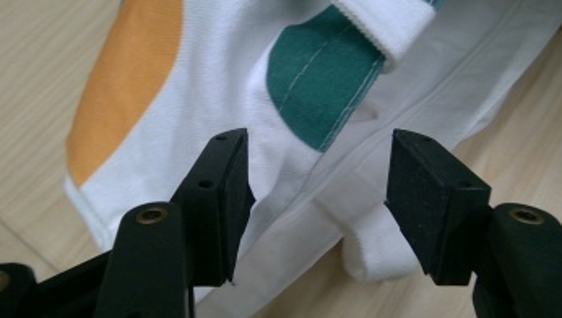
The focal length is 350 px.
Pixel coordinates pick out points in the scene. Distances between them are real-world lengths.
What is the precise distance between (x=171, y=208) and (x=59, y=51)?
9.23 inches

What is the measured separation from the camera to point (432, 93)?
18.8 centimetres

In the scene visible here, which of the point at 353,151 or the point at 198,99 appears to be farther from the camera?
the point at 353,151

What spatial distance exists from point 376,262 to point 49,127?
0.208 metres

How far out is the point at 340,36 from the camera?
132 millimetres

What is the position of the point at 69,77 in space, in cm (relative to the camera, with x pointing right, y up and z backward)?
(-14.0, 5.4, -23.8)

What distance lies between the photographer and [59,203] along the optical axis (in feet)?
0.652

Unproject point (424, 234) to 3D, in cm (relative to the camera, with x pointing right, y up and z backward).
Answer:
(3.5, -1.8, -8.4)

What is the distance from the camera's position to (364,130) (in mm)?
170

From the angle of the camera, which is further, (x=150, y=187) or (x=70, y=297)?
(x=150, y=187)

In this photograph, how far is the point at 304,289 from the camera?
0.165 meters

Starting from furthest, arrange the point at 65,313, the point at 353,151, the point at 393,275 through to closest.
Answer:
the point at 353,151 > the point at 393,275 > the point at 65,313

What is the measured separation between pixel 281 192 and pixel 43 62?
0.698ft

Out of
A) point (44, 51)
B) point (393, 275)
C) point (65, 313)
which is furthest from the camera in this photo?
point (44, 51)

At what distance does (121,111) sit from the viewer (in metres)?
0.150

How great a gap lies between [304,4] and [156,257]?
0.380 feet

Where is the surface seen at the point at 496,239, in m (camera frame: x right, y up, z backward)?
(0.043, -0.016, -0.069)

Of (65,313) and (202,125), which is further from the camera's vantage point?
(202,125)

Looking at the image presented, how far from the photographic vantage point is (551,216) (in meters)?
0.070

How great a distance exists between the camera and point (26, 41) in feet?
0.846

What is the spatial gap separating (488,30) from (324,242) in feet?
0.544

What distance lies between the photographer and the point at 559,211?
167 millimetres

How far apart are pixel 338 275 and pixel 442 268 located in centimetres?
9.2
